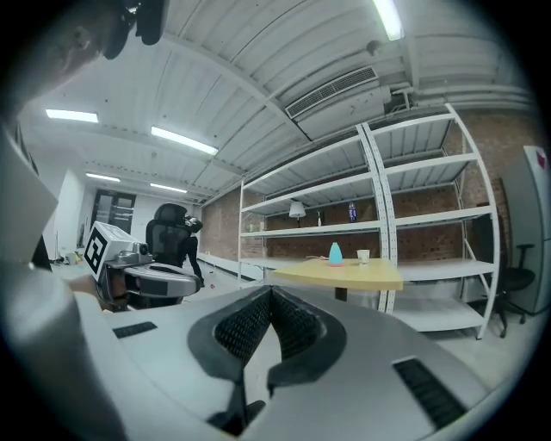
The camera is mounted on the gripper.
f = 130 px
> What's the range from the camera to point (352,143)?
Roughly 109.7 centimetres.
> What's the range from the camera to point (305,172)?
Roughly 176.3 centimetres.
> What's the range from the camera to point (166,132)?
Roughly 142.3 centimetres.
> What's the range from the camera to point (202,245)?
Roughly 511.1 centimetres.
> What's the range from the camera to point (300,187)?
Roughly 217.6 centimetres.
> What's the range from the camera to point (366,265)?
Roughly 63.7 centimetres.
